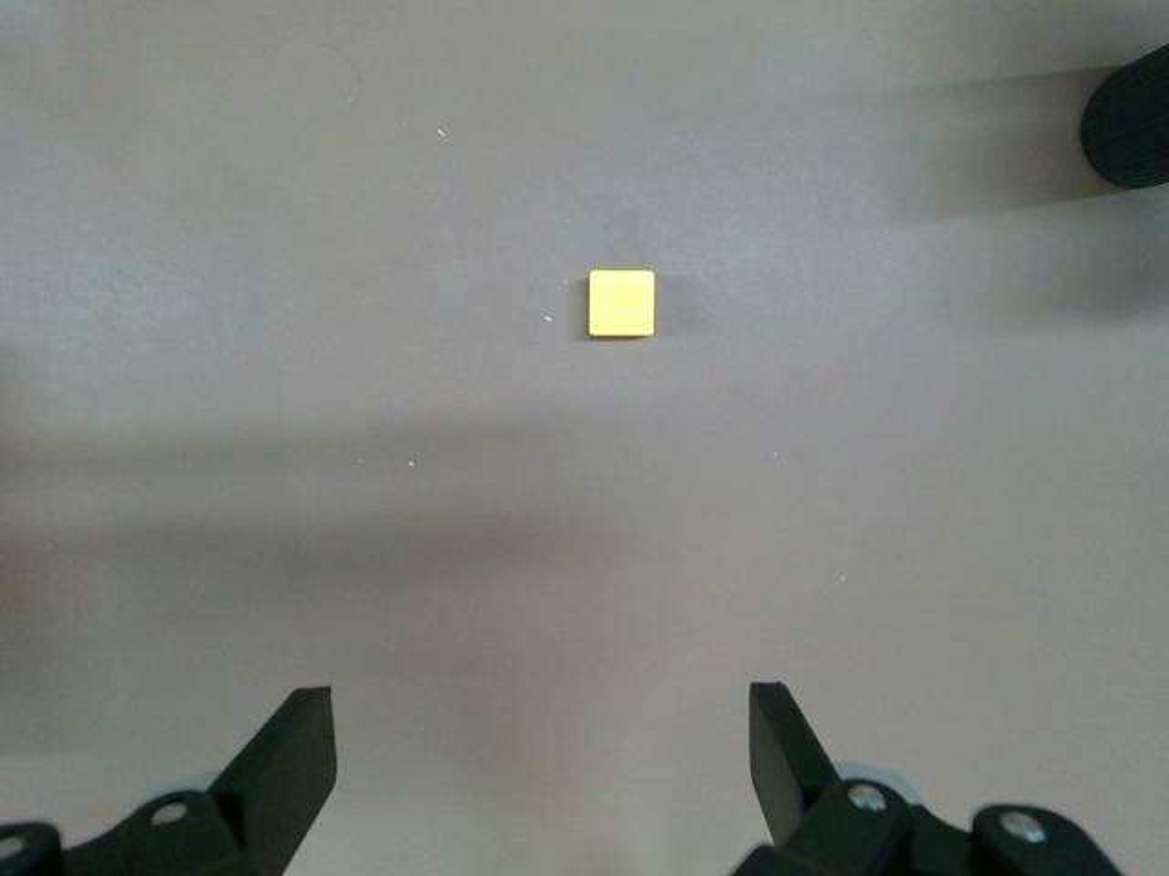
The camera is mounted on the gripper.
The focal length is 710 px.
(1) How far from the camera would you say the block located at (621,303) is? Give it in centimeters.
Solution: 54.0 cm from the camera.
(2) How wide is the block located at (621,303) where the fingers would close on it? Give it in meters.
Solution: Close to 0.051 m.
